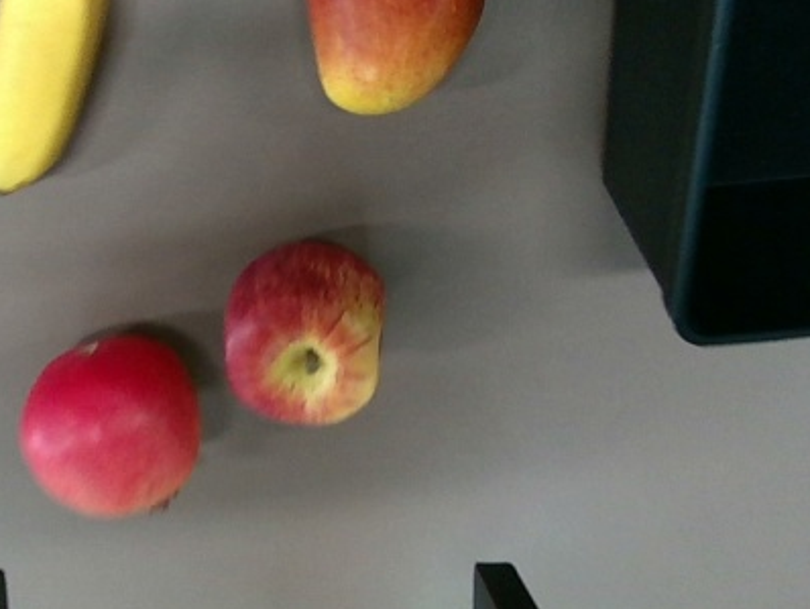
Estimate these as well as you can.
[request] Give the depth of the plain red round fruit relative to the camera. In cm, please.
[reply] 32.4
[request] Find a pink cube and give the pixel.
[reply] no pink cube in view
